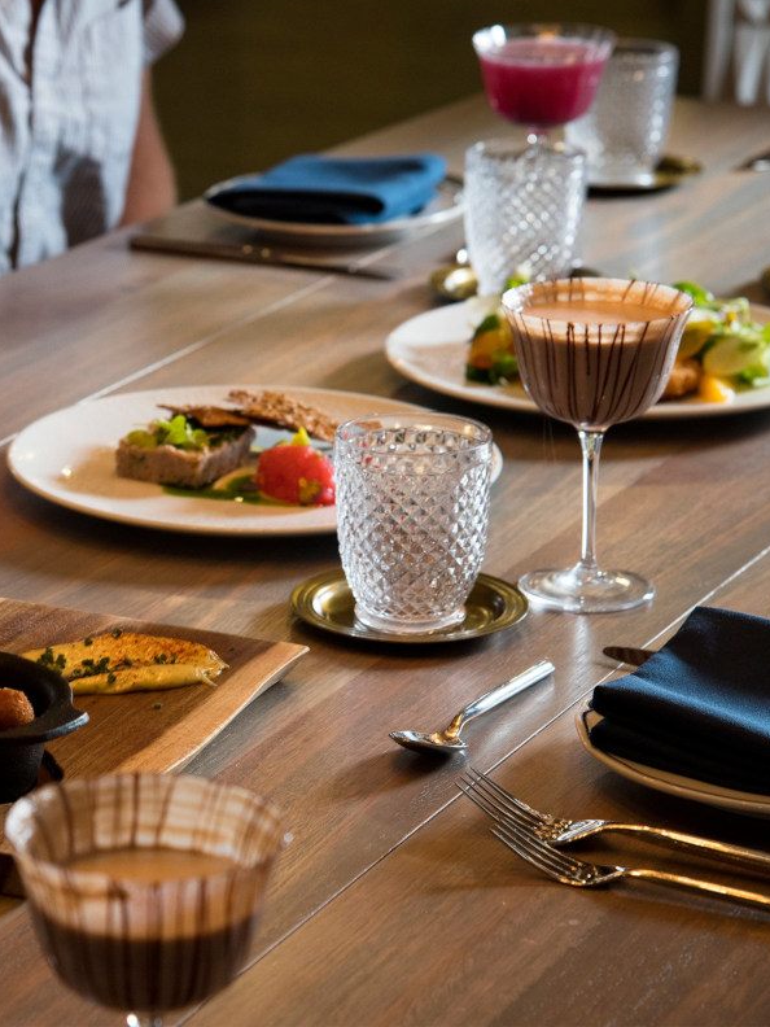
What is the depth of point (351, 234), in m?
2.220
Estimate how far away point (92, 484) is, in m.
1.717
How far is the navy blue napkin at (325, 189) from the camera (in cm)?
223.7
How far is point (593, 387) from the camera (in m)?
1.559
